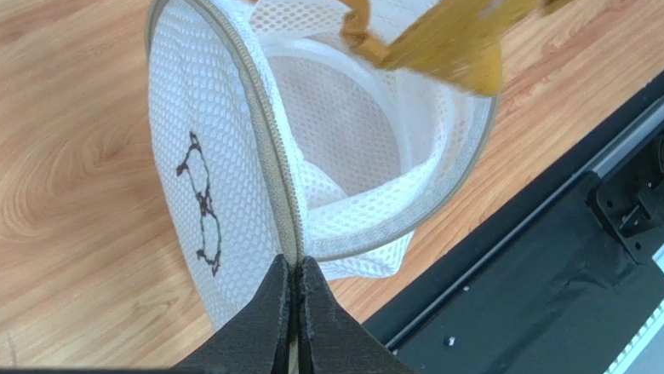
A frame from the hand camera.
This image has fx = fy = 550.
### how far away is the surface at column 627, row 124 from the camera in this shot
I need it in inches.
19.2 inches

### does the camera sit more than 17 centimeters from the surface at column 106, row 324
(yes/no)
yes

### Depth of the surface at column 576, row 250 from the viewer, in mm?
430 millimeters

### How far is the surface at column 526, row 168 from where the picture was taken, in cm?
43.3 centimeters

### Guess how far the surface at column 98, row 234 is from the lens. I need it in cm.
30.4 centimeters

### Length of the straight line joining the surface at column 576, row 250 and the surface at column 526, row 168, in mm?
73 millimeters

